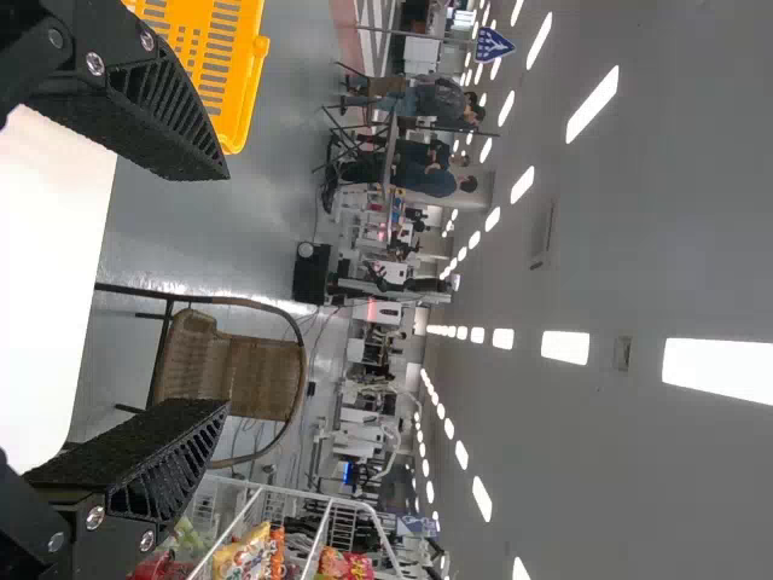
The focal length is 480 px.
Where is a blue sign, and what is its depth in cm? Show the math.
Position in the image: (492, 47)
Edges: (477, 44), (515, 48)
Span in pixels = sqrt((515 - 477)^2 + (48 - 44)^2) = 38 px
Real span: about 46.4 cm
Depth = focal length * real span / span in pixels = 480 * 46.4 / 38 = 586.1 cm
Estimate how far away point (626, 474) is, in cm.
319.0
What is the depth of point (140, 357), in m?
2.04
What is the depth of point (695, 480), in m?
2.50
